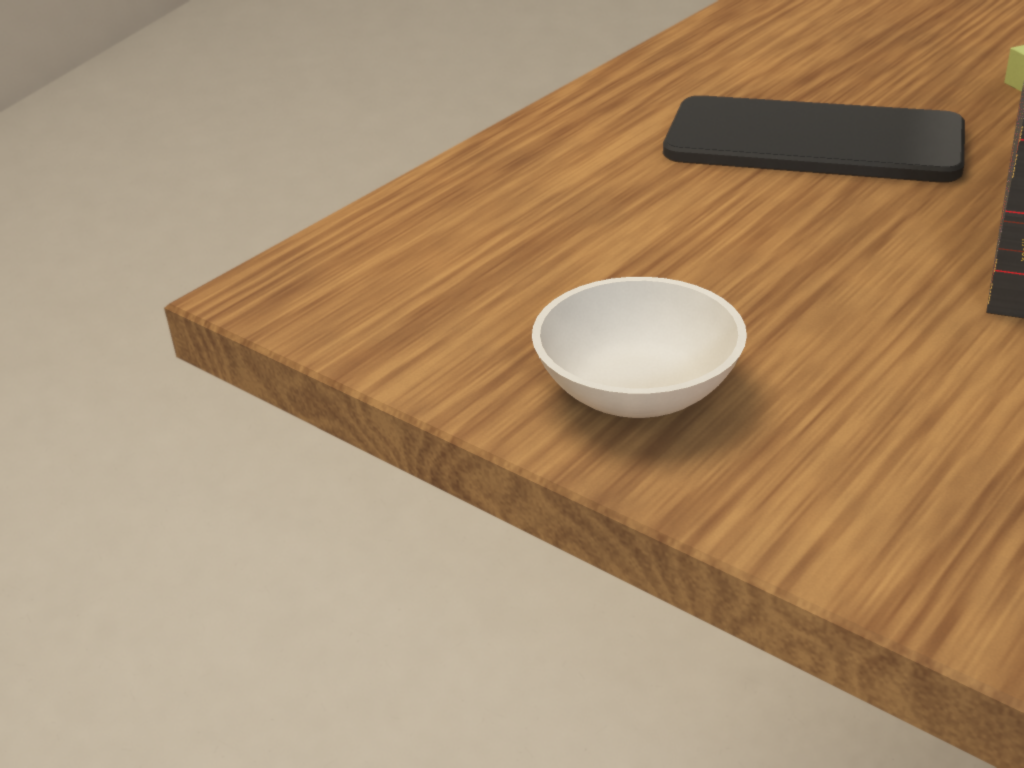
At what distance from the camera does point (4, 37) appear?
269.4 cm

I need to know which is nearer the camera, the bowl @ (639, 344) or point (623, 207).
the bowl @ (639, 344)

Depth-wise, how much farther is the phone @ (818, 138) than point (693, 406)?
16.2 cm

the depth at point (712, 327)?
47.9 cm

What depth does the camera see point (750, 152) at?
62.1 cm

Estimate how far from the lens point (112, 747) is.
129.9 cm

